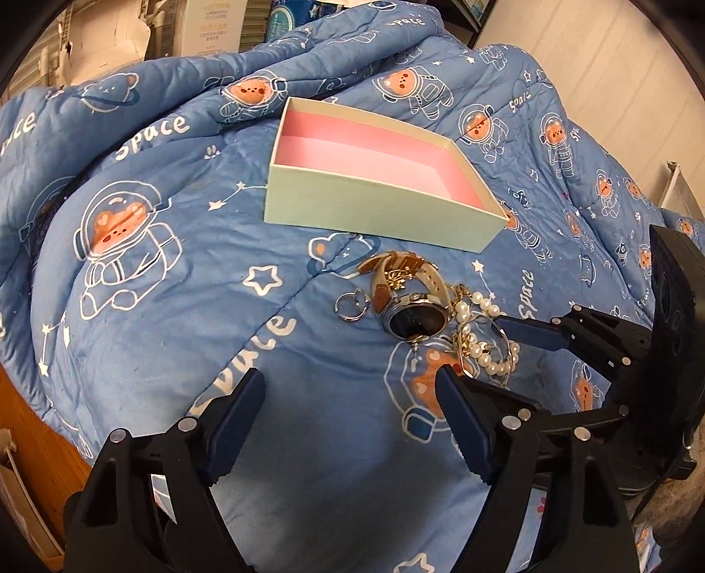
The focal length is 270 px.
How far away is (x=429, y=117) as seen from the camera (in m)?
0.315

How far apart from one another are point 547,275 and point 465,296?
16.3 centimetres

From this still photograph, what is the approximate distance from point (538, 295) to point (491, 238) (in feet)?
0.292

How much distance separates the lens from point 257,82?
0.693 ft

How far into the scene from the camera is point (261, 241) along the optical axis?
16.8cm

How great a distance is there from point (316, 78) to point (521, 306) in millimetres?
337

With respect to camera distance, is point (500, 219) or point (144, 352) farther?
point (500, 219)

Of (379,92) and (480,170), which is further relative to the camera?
(480,170)

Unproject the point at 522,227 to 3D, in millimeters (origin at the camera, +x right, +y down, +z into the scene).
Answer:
(236, -96, 312)

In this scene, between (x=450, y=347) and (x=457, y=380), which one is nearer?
(x=457, y=380)

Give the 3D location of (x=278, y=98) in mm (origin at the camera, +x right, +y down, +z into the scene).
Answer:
(-81, -218, 231)

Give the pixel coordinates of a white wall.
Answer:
[594, 61]

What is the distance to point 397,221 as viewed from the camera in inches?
7.73

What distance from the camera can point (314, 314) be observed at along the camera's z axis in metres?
0.154

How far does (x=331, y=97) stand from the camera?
281 millimetres

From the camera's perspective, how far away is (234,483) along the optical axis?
0.295 feet

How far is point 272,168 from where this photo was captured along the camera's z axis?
0.475 feet

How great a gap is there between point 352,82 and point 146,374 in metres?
0.393
